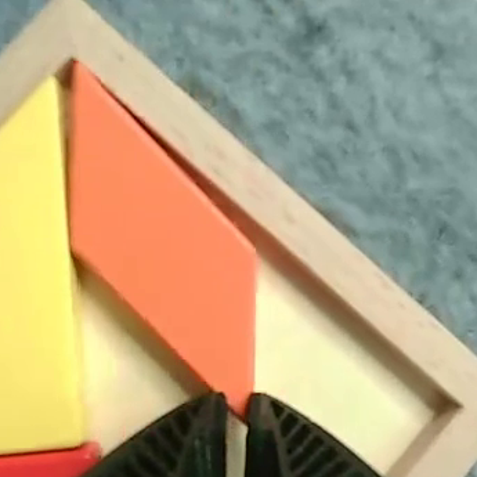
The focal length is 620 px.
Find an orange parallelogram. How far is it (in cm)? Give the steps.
Location: (158, 231)
Opposite edges: (109, 285), (202, 192)
Size in the image = √((202 − 109)² + (285 − 192)²) = 132 px
Real size ≈ 2.5 cm
Distance = focal length × real size / size in the image = 620 × 2.5 / 132 = 11.7 cm
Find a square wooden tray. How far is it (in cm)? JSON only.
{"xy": [347, 268], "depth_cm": 12.5}
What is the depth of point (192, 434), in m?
0.107
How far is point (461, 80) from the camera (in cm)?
13.4
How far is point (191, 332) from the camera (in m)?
0.121
